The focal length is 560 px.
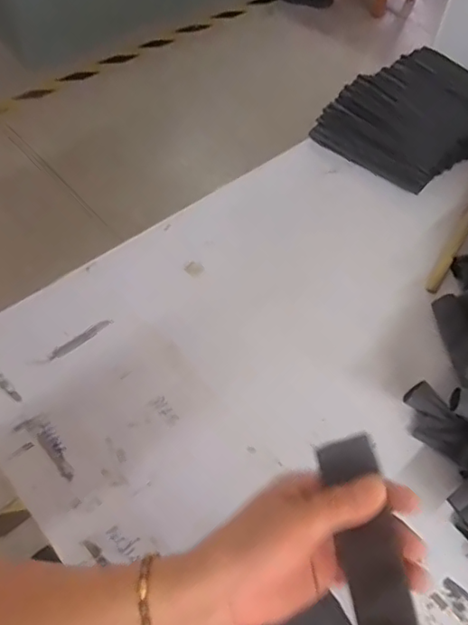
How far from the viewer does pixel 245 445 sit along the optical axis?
59.2 centimetres

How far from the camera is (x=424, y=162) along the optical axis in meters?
0.796

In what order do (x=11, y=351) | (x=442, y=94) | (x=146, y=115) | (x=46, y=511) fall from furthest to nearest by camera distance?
(x=146, y=115) > (x=442, y=94) > (x=11, y=351) > (x=46, y=511)

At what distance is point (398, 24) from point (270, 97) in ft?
2.871

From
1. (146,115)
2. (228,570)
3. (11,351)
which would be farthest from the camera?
(146,115)

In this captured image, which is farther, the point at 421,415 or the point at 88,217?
the point at 88,217

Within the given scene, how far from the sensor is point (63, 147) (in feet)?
6.685

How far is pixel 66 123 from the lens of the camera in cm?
206.7

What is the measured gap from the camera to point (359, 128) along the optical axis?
828 mm

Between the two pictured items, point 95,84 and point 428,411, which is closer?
point 428,411

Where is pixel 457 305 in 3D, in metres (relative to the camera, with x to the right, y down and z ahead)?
(0.262, -0.008, 0.651)

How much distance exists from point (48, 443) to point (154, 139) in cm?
170.7

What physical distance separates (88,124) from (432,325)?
1759mm

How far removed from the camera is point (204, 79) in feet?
6.995

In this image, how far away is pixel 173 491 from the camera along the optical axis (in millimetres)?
564

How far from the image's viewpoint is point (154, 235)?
0.743 m

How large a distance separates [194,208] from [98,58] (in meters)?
1.802

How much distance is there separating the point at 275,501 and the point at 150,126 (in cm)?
194.3

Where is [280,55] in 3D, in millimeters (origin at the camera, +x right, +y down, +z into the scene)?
(185, -1016, 2227)

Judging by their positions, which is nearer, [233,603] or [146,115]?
[233,603]

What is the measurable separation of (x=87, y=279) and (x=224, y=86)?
5.443 feet

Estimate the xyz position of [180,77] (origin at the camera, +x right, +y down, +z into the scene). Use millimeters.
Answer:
(-204, -892, 2148)

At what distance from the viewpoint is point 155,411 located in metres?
0.606
